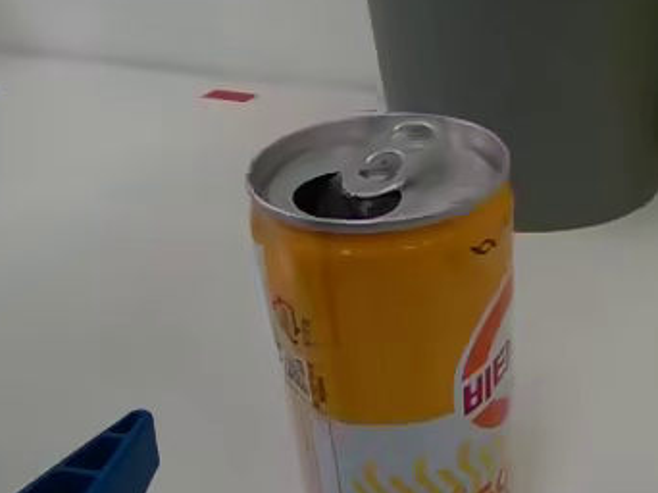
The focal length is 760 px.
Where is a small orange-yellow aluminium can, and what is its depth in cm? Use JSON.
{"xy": [389, 278], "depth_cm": 13.1}
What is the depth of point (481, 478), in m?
0.161
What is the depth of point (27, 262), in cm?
38.8
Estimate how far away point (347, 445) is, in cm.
15.0
